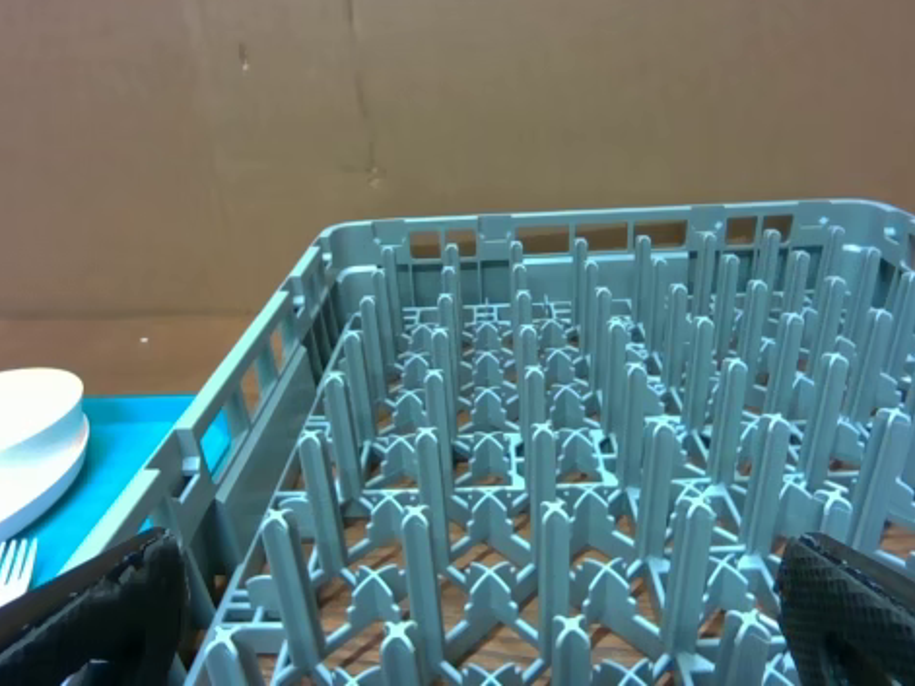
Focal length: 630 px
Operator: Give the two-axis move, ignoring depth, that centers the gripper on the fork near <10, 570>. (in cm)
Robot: Left by 24.9 cm and down by 17.9 cm
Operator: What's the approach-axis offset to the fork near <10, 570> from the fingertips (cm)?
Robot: 17.3 cm
